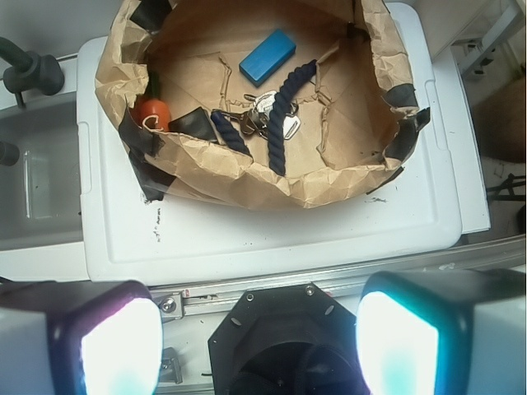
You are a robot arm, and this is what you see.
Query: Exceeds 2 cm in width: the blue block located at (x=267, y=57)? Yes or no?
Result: yes
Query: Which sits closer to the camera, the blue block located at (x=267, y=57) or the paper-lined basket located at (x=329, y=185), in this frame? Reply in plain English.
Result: Comparing how far the blue block located at (x=267, y=57) and the paper-lined basket located at (x=329, y=185) are from the camera, the nearer is the paper-lined basket.
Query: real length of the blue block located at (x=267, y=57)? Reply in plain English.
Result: The span of the blue block located at (x=267, y=57) along its longest direction is 6.7 cm.
